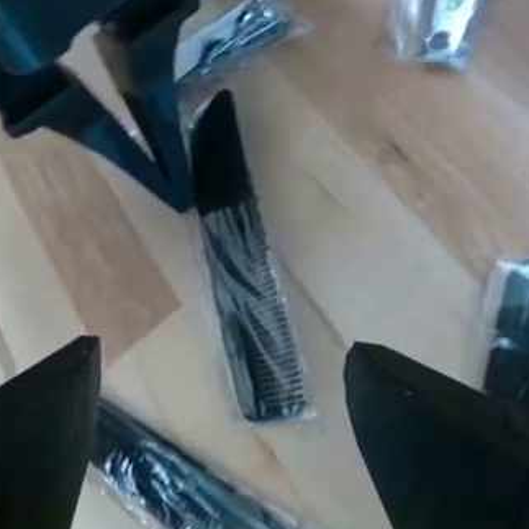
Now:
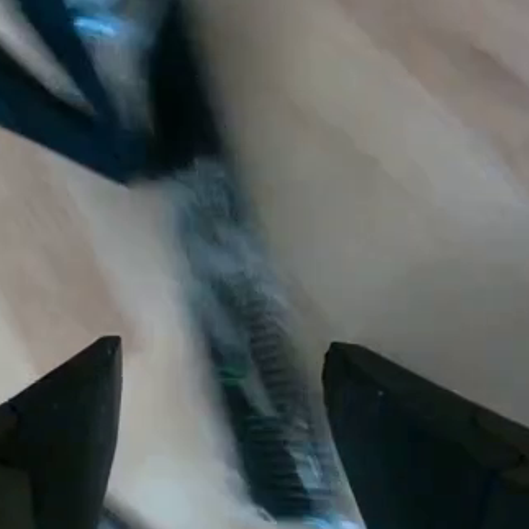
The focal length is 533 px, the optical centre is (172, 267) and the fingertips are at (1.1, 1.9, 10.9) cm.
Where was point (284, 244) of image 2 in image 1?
[284, 252]
